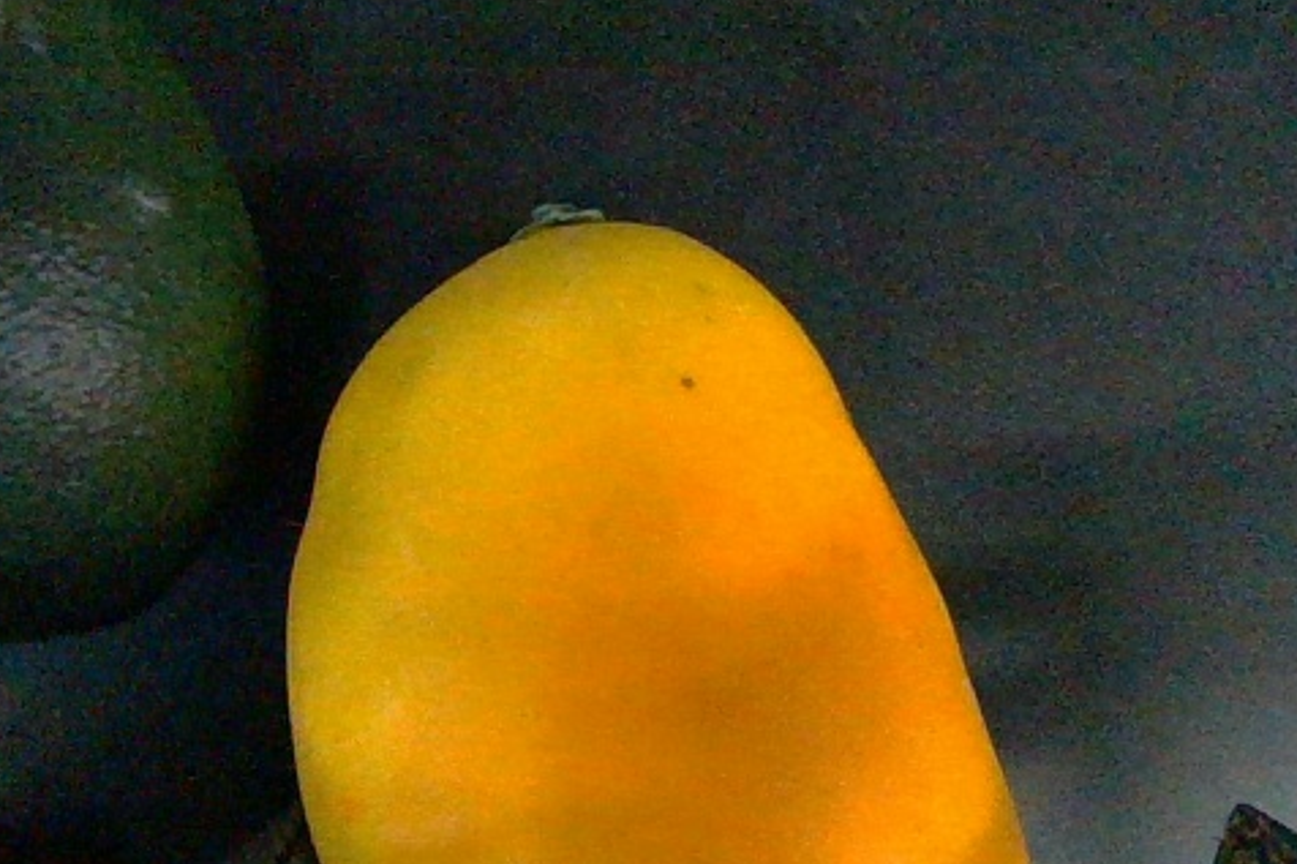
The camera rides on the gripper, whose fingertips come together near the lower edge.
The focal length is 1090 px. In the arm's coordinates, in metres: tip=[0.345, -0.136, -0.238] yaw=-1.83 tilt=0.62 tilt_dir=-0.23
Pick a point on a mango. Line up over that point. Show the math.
Mango: pixel (660, 742)
Where the gripper would land: (743, 833)
Offset right in the picture ≈ -0.007 m
Offset up in the picture ≈ 0.008 m
Picture right, in the arm's axes = (cos(yaw), sin(yaw)) = (cos(-1.83), sin(-1.83)) = (-0.256, -0.967)
Picture up, in the arm's axes = (-sin(yaw), cos(yaw)) = (0.967, -0.256)
Move = offset right × picture right + offset up × picture up = -0.007 × (-0.256, -0.967) + 0.008 × (0.967, -0.256) = (0.010, 0.005) m
Target = tip + move = (0.345, -0.136) + (0.010, 0.005) = (0.355, -0.131) m
Length of the move = √(0.010² + 0.005²) = 0.011 m
Lined up to begin with (within 0.02 m)? 0.011 < 0.02, so yes
